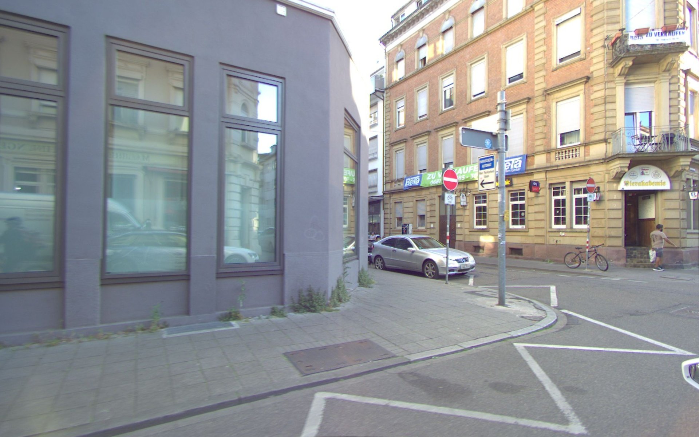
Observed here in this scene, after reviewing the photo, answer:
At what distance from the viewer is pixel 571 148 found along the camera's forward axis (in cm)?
1663

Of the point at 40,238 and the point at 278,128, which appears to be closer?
the point at 278,128

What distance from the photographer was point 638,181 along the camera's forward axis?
593 inches

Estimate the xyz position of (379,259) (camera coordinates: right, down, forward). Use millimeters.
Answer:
(1088, 1459, 14126)

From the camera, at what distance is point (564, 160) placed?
16869mm

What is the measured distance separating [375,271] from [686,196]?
48.6 ft

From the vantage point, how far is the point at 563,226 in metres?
16.9

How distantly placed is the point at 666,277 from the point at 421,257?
8125mm

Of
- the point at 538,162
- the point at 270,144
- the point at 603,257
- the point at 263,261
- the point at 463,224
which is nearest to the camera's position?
the point at 263,261

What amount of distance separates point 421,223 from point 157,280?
871 inches

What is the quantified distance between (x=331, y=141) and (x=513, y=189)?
1594 centimetres

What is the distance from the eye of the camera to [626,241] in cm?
1675

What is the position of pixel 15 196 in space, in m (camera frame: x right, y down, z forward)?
(-9.99, -0.69, 10.63)

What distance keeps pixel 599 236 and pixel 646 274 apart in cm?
323

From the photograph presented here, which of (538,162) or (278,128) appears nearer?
(278,128)

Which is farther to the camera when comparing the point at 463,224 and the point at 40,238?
the point at 463,224

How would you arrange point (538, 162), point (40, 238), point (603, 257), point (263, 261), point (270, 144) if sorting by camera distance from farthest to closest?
point (538, 162)
point (603, 257)
point (40, 238)
point (270, 144)
point (263, 261)

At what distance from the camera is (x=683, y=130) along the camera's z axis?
15.4 meters

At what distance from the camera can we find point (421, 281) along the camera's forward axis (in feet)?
32.8

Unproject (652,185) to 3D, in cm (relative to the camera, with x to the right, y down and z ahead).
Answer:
(1257, -145, 1498)

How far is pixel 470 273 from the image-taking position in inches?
484

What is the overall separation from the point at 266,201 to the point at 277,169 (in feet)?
2.19

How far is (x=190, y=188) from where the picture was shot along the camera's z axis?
5.29 m
